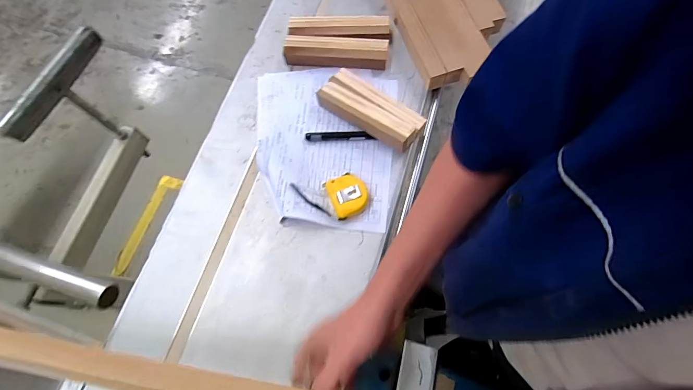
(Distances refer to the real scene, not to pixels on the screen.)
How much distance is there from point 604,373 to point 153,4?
2.47 metres

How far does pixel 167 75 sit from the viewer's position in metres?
1.76

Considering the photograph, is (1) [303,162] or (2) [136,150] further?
(2) [136,150]

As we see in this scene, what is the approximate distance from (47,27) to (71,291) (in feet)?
6.67

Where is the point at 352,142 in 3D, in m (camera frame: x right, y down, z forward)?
(0.011, -0.094, 0.630)

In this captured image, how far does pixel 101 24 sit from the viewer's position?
1.85 m

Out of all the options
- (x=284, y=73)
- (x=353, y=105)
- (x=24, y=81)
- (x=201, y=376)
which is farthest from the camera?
(x=24, y=81)

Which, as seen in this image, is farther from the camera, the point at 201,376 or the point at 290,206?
the point at 290,206

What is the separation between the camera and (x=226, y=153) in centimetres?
63.5

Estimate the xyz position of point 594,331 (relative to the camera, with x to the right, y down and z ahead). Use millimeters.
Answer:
(154, 84, 217)

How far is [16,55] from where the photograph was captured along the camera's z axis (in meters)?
1.88

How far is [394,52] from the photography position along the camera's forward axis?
0.70 m

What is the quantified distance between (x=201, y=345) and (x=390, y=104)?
491 millimetres

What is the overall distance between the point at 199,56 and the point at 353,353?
1.82m

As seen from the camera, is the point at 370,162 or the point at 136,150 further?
the point at 136,150

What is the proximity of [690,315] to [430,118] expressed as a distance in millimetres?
523

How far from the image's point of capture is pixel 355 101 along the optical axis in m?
0.61

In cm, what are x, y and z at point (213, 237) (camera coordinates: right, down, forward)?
(-22.0, 7.0, 57.9)

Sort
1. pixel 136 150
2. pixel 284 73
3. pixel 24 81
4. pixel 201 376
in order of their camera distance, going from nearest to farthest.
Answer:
pixel 201 376 → pixel 284 73 → pixel 136 150 → pixel 24 81

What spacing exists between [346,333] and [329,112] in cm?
41.3

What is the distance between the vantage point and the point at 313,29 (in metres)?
0.68

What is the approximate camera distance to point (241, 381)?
1.291 feet

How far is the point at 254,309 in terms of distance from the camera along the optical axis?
1.778 feet
